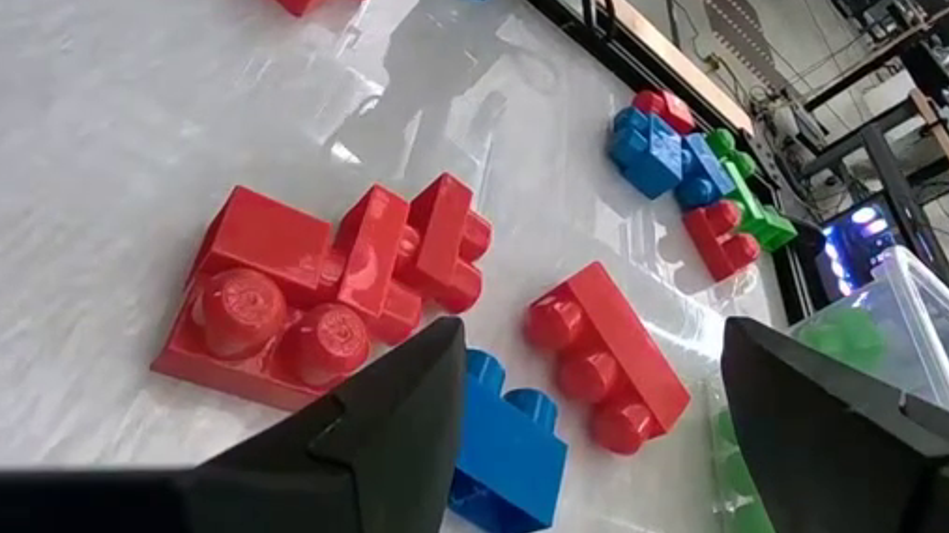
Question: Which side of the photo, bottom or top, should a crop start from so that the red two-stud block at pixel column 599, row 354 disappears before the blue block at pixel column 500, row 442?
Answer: Top.

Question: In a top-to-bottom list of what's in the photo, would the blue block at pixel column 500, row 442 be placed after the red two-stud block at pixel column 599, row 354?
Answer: Yes.

